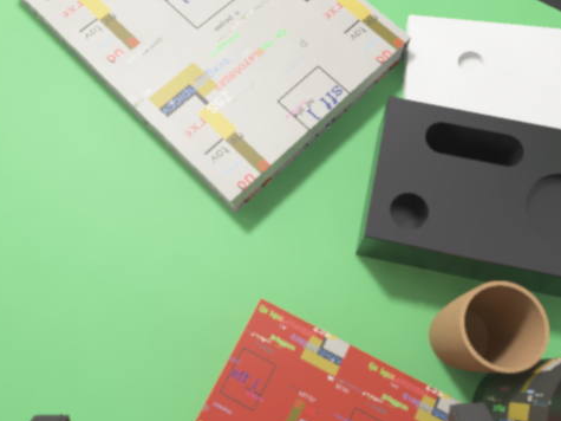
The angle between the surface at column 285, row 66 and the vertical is 90 deg.
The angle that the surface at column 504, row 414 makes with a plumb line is 0 deg.
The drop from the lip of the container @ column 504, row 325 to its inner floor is 2 inches.
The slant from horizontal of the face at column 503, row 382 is 90 deg.
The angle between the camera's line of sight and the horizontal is 72 deg.
